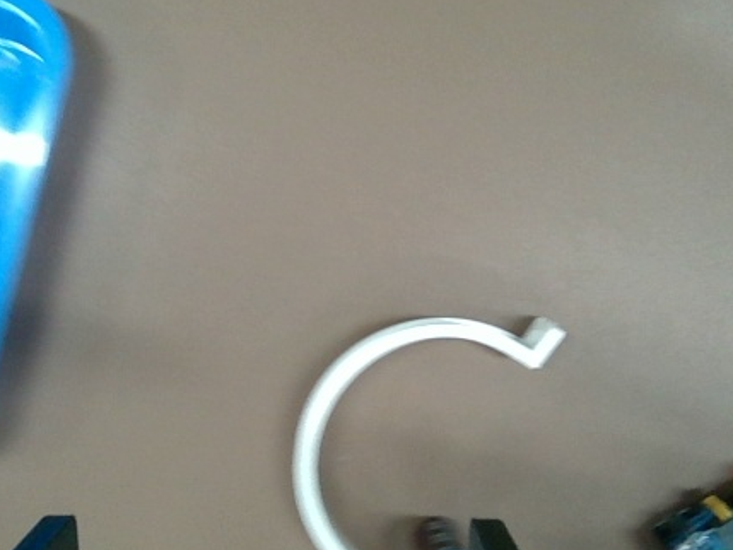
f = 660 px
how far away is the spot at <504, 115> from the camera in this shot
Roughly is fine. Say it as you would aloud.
Thirty-eight centimetres
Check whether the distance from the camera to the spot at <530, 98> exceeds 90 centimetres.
No
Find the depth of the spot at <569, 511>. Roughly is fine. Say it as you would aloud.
Thirty-nine centimetres
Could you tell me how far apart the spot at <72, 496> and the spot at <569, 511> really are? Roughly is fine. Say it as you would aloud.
Twenty-nine centimetres
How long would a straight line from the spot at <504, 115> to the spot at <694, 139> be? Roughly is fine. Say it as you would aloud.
Eleven centimetres
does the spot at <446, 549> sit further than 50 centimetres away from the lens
No
